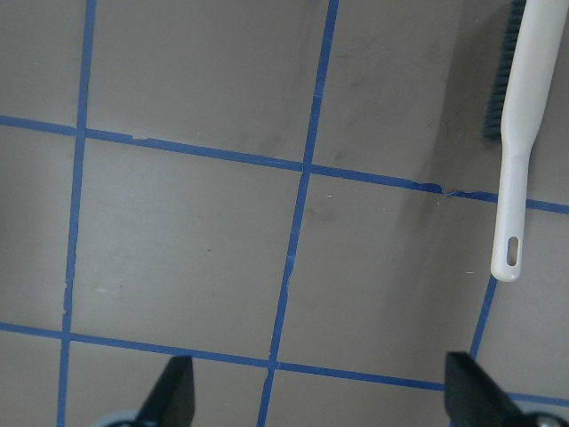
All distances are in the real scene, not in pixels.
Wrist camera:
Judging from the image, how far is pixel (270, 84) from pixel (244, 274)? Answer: 0.214 m
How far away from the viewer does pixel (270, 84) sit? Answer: 0.435 m
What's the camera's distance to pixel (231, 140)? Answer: 0.446 m
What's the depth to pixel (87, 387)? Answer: 0.498 m
